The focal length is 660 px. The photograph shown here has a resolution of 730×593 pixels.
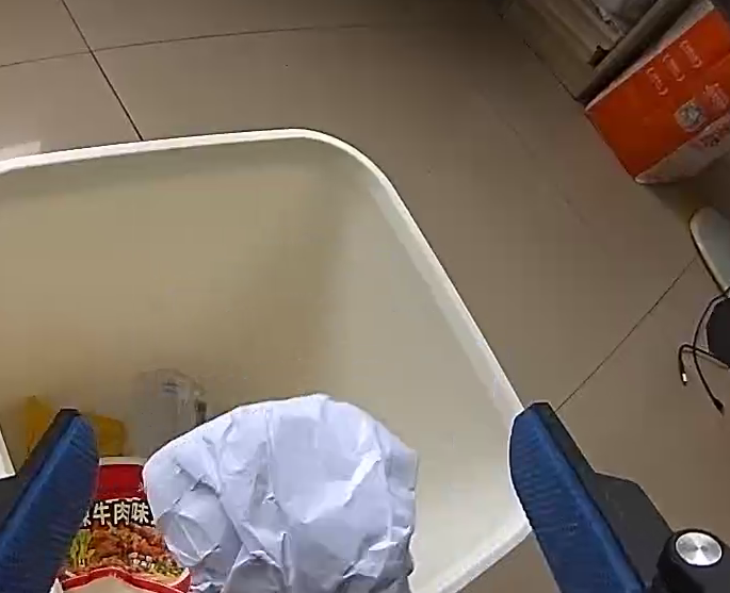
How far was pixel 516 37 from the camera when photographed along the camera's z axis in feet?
3.87

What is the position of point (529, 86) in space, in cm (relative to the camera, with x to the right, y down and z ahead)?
(29.5, -36.5, 109.6)

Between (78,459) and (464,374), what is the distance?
23.3 cm

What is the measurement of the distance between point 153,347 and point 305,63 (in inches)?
21.36

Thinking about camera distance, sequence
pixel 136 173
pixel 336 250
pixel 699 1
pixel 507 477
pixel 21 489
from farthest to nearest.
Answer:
1. pixel 699 1
2. pixel 336 250
3. pixel 507 477
4. pixel 136 173
5. pixel 21 489

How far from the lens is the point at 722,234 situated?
1.20 meters

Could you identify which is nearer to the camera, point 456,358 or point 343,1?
point 456,358

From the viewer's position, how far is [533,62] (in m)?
1.17

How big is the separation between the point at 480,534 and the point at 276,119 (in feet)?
1.83

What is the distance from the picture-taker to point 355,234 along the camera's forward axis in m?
0.35

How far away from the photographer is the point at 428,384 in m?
0.33

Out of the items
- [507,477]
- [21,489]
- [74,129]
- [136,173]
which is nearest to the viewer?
[21,489]

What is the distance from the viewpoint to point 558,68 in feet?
3.86

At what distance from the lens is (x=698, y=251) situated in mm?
1130

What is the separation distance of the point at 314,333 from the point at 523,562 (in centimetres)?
36.1

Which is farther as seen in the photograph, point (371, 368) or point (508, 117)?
point (508, 117)

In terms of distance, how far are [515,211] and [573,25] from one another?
512mm

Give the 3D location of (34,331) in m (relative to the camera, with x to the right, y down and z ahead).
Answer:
(-0.162, 0.019, 0.295)

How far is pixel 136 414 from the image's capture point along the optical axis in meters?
0.42

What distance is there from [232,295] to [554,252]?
605 millimetres

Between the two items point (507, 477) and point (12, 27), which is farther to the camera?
point (12, 27)

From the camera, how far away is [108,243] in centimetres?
28.3

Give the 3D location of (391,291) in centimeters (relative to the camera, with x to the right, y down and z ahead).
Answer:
(1.4, -0.3, 33.8)
